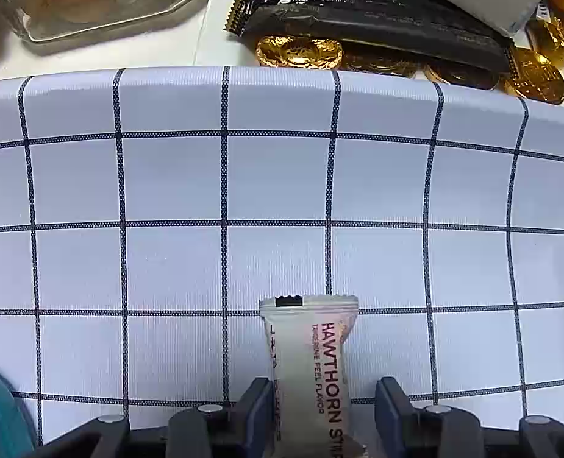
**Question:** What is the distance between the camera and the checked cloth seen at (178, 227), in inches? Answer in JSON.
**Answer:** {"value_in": 6.9}

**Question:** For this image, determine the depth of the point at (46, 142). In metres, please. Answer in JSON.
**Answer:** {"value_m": 0.161}

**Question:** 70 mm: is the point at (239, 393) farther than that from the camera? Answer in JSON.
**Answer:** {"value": true}

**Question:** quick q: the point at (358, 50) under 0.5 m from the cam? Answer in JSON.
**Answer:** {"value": true}

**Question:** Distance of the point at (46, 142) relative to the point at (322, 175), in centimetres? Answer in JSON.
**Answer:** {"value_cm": 11.1}

